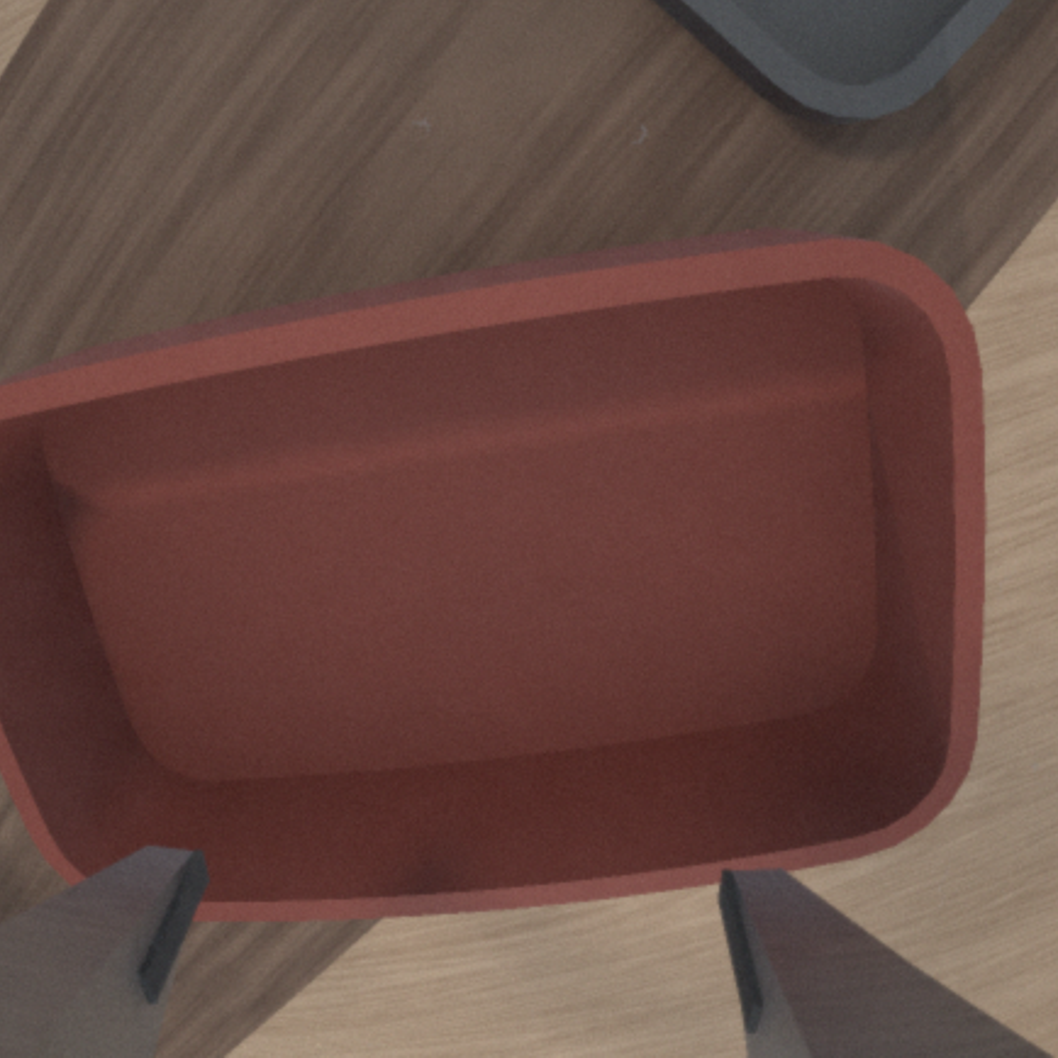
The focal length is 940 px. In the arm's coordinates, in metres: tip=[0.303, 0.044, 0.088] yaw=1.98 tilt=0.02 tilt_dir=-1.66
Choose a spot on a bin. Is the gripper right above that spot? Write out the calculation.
Bin: at (481, 578)
Going straight down, the gripper lands at: (506, 556)
Gap right in the picture ≈ -0.006 m
Gap up in the picture ≈ -0.006 m
Picture right, in the arm's axes = (cos(yaw), sin(yaw)) = (cos(1.98), sin(1.98)) = (-0.398, 0.917)
Picture up, in the arm's axes = (-sin(yaw), cos(yaw)) = (-0.917, -0.398)
Move = gap right · picture right + gap up · picture up = -0.006 · (-0.398, 0.917) + (-0.006) · (-0.917, -0.398) = (0.008, -0.003) m
Target = tip + move = (0.303, 0.044) + (0.008, -0.003) = (0.311, 0.041) m
Distance to move = √(0.008² + (-0.003)²) = 0.009 m
Lined up (within 0.02 m)? 0.009 < 0.02, so yes
